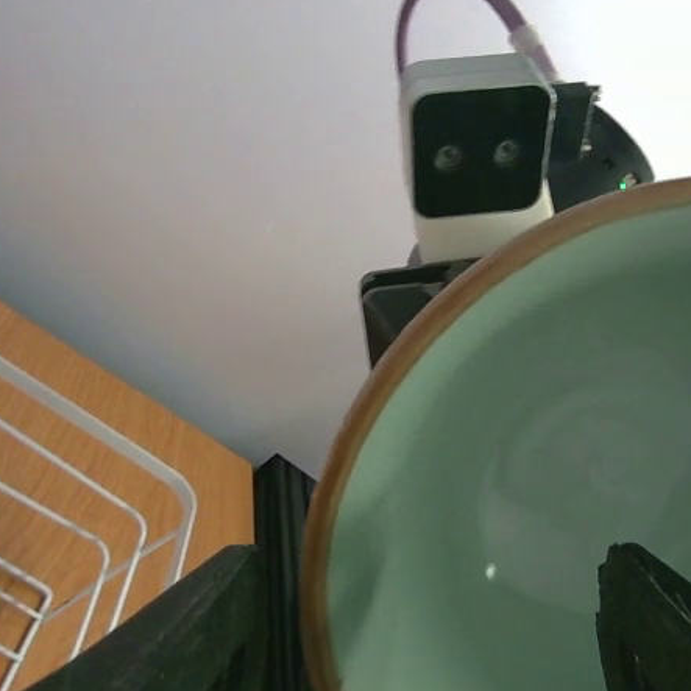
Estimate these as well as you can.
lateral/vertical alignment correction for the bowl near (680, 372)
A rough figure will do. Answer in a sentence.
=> The alignment correction needed for the bowl near (680, 372) in the gripper's frame is 0.05 metres right and 0.02 metres up.
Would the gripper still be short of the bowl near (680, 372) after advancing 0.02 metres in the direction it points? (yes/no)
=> Yes
